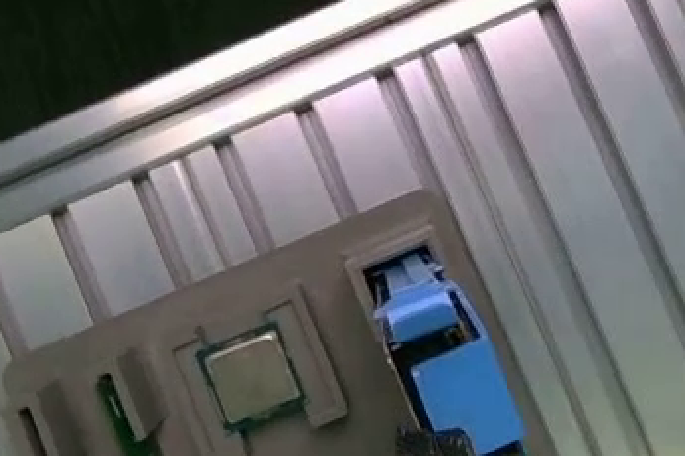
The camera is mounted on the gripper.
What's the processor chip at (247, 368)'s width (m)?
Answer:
0.034
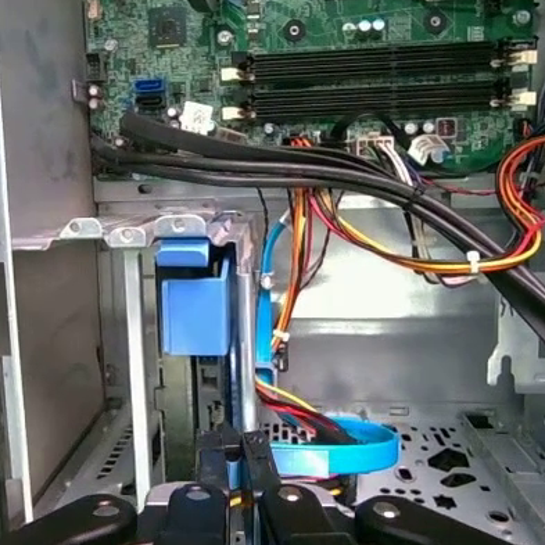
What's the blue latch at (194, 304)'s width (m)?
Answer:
0.023
